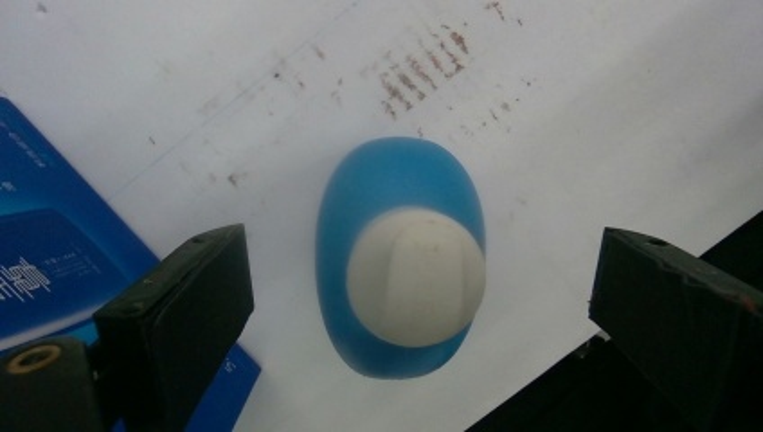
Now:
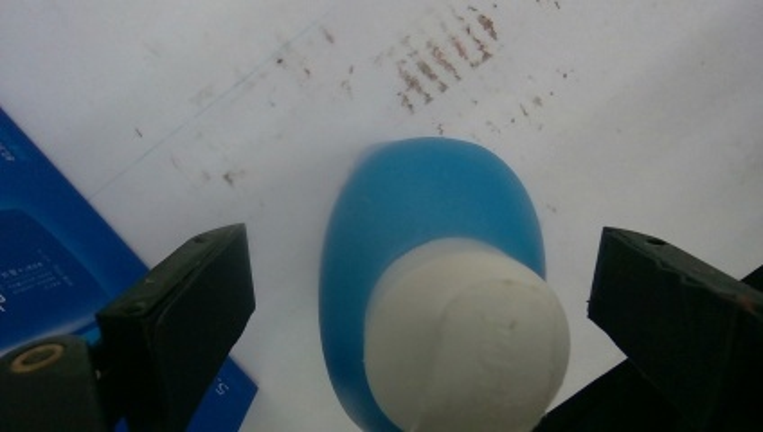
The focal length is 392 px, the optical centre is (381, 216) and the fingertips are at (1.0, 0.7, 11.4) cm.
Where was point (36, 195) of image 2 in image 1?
[64, 196]
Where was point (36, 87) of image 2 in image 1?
[60, 101]
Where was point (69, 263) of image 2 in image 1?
[96, 255]
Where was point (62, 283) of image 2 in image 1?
[92, 271]
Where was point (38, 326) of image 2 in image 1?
[75, 306]
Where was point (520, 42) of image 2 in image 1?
[489, 55]
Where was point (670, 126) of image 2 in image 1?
[623, 127]
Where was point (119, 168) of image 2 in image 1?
[135, 172]
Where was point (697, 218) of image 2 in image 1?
[651, 208]
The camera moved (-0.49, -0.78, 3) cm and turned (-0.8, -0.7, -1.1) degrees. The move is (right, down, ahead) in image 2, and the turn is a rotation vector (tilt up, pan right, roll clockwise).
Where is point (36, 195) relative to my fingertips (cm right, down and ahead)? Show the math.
Match in image 1: (64, 196)
Lens distortion: small
With the camera's turn undone = (64, 196) rotated by (0.8, 0.7, 1.1) degrees = (72, 185)
Disparity in x = 72 - 36 = 36 px
Pixels from centre = 72 - 381 = -309 px
Depth = (focal length * move right - pixels from centre * move ahead) / disparity = (392 * (-0.49) - (-309) * 3) / 36 = (-192.08 - (-927)) / 36 = 734.92 / 36 = 20.4 cm
Right of the camera ≈ -18.2 cm
Down from the camera ≈ -1.1 cm
Offset = (right, down, depth) - fingertips = (-18.2, -1.1, 20.4) - (1.0, 0.7, 11.4) = (-19.2, -1.8, 9.0) cm
Is that point where the fingertips would close? no
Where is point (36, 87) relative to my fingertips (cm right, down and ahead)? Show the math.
Match in image 1: (60, 101)
Lens distortion: small
With the camera's turn undone = (60, 101) rotated by (0.8, 0.7, 1.1) degrees = (69, 90)
Disparity in x = 69 - 36 = 33 px
Pixels from centre = 69 - 381 = -312 px
Depth = (focal length * move right - pixels from centre * move ahead) / disparity = (392 * (-0.49) - (-312) * 3) / 33 = (-192.08 - (-936)) / 33 = 743.92 / 33 = 22.5 cm
Right of the camera ≈ -20.0 cm
Down from the camera ≈ -7.5 cm
Offset = (right, down, depth) - fingertips = (-20.0, -7.5, 22.5) - (1.0, 0.7, 11.4) = (-21.0, -8.2, 11.1) cm
Is that point where the fingertips would close? no
